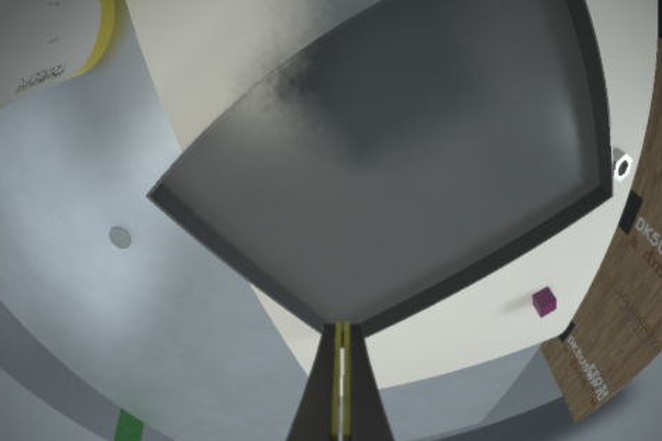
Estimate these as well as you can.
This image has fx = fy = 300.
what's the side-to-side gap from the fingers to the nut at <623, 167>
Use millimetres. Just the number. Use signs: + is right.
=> 256
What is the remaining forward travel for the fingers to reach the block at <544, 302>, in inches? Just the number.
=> 6.6
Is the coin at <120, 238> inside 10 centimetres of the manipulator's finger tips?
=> no
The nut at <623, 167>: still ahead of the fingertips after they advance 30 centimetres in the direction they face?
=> no
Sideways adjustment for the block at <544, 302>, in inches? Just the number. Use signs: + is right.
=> 8.8
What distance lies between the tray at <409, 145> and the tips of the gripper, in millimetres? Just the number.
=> 132
